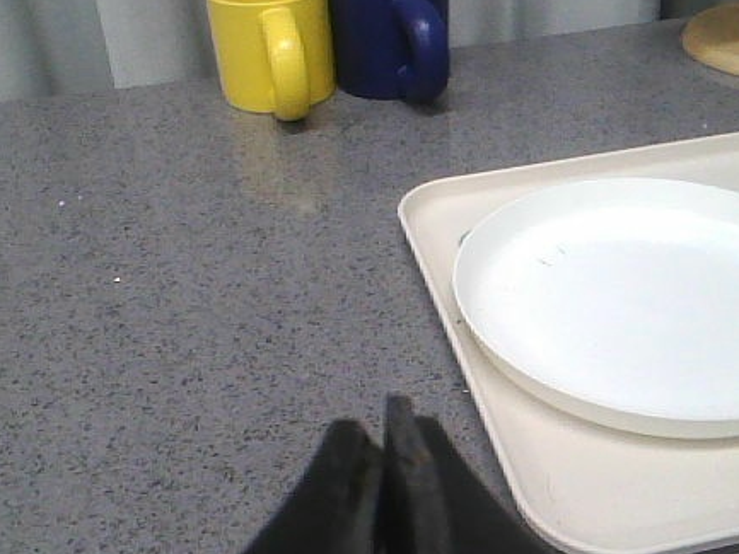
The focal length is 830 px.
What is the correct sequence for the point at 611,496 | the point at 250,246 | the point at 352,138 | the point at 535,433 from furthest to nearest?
the point at 352,138 → the point at 250,246 → the point at 535,433 → the point at 611,496

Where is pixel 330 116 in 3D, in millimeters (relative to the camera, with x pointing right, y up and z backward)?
(-28, 115, -603)

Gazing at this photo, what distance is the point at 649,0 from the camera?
2.303 ft

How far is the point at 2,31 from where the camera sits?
65.3 cm

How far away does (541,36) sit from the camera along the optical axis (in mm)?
705

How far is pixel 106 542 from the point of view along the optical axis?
30.8 cm

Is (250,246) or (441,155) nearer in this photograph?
(250,246)

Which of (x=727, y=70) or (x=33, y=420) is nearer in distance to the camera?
(x=33, y=420)

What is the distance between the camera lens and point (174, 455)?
0.340 metres

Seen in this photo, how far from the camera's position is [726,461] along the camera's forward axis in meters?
0.315

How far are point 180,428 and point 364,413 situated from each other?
0.255 ft

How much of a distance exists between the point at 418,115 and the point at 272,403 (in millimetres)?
299

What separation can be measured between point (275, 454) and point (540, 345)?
0.418 feet

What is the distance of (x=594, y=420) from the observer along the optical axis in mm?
334

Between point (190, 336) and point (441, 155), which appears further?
point (441, 155)

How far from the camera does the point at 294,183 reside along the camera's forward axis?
0.525 meters

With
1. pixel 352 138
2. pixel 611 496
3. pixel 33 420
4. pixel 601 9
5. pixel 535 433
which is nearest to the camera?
pixel 611 496

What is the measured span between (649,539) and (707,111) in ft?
1.191

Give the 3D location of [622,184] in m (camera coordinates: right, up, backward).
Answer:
(0.140, 0.051, -0.462)

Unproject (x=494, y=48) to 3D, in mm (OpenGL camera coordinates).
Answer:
(102, 188, -689)

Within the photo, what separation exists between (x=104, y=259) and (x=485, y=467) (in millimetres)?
253

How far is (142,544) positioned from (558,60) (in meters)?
0.499

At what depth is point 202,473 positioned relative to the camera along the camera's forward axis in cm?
33.1
